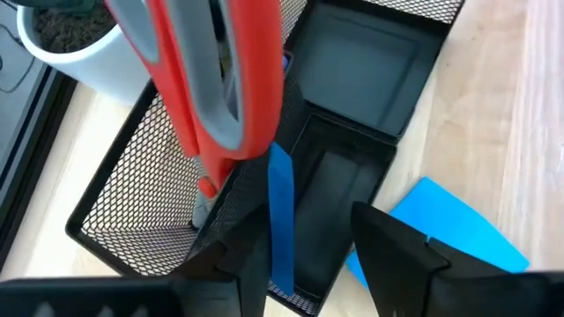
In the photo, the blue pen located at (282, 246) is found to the left of the gripper.
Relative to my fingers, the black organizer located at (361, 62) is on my right.
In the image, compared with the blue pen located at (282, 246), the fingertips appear higher.
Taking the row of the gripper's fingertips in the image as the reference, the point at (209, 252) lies below it.
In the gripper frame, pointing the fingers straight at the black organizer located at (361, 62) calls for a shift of 4.5 cm right and 5.3 cm up.
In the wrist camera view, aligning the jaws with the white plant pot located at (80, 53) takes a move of 13.2 cm left and 5.9 cm up.
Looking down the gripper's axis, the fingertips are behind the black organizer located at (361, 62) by 11.9 cm.
